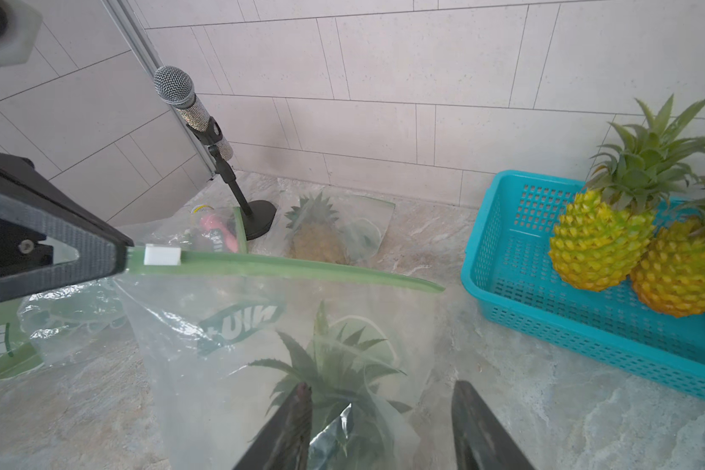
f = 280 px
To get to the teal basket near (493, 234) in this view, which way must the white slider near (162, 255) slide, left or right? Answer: right
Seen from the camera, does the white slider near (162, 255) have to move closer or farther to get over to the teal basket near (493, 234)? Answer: farther
